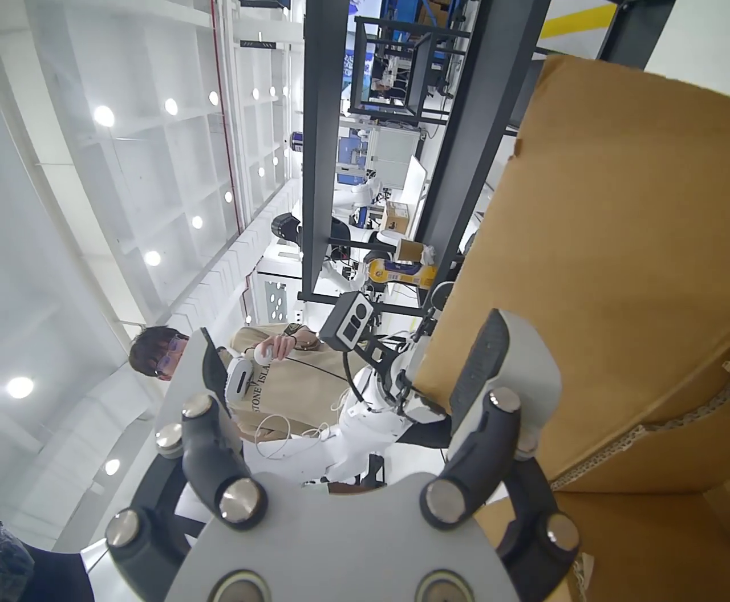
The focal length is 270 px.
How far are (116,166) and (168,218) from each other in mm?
935

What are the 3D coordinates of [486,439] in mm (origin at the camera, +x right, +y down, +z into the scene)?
(33, 34, 70)

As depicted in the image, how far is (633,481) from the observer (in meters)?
0.17

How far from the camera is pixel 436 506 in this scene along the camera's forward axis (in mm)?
56

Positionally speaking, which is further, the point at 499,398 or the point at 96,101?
the point at 96,101

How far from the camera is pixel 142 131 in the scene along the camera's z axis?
321.2 centimetres

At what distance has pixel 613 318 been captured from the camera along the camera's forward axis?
12.7cm

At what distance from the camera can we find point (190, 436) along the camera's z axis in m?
0.07

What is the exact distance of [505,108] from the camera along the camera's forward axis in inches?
17.53

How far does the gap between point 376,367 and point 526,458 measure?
0.26 m

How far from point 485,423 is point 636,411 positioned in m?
0.13

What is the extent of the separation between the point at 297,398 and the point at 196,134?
16.116ft

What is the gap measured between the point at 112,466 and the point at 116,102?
406.2 centimetres

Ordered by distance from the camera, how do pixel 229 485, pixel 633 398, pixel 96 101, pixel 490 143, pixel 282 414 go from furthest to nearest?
pixel 96 101
pixel 282 414
pixel 490 143
pixel 633 398
pixel 229 485

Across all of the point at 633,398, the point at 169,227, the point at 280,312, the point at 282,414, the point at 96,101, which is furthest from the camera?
the point at 280,312

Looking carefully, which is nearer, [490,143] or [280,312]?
[490,143]

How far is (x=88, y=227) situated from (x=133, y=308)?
101.4 centimetres

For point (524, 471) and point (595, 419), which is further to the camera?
point (595, 419)

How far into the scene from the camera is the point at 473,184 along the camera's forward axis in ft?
1.73

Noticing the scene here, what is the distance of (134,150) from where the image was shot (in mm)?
3177

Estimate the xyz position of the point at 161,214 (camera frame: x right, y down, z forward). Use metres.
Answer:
(-2.785, -1.293, 3.766)

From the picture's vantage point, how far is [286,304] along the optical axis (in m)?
5.21

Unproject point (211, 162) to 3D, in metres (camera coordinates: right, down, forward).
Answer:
(-2.488, -2.432, 4.498)
